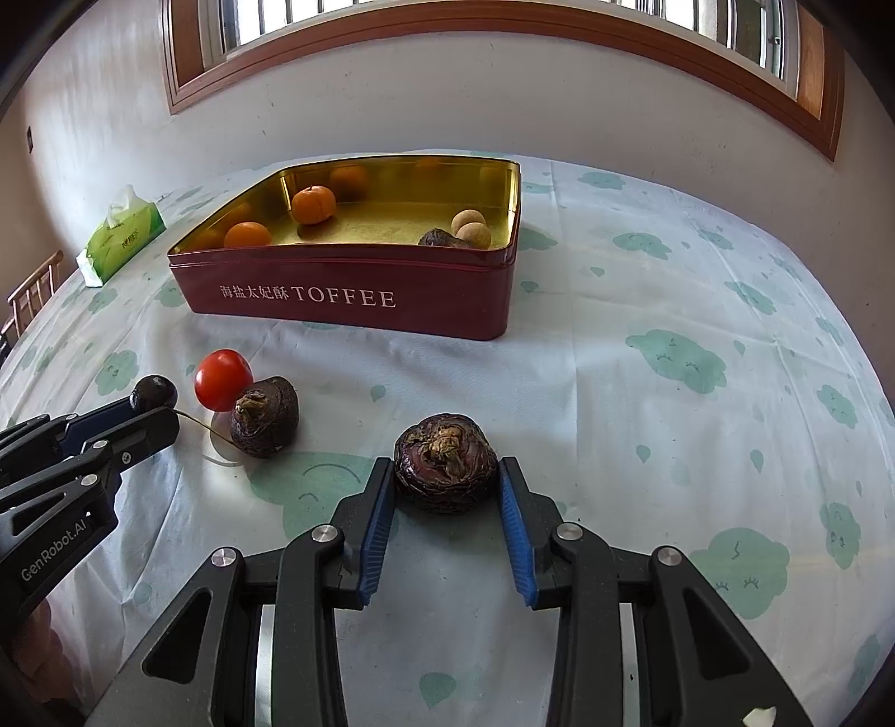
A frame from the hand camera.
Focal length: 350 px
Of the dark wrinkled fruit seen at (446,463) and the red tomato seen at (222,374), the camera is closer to the dark wrinkled fruit.
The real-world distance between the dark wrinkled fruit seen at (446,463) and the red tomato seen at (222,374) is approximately 0.109 meters.
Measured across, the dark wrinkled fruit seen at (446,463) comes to 0.034 meters.
